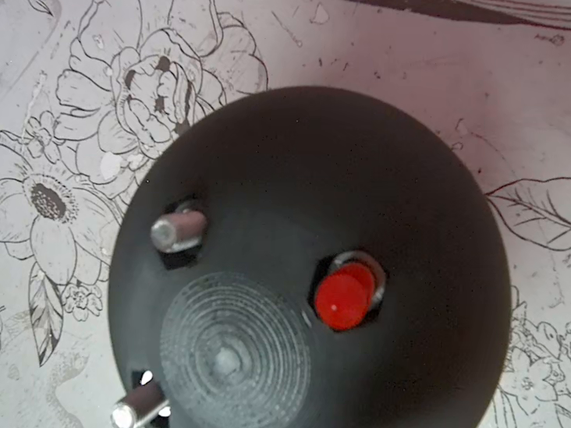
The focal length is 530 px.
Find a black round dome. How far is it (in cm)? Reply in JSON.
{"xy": [314, 175], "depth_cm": 11.7}
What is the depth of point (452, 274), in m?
0.118
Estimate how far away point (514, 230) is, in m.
0.201
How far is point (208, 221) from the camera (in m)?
0.118
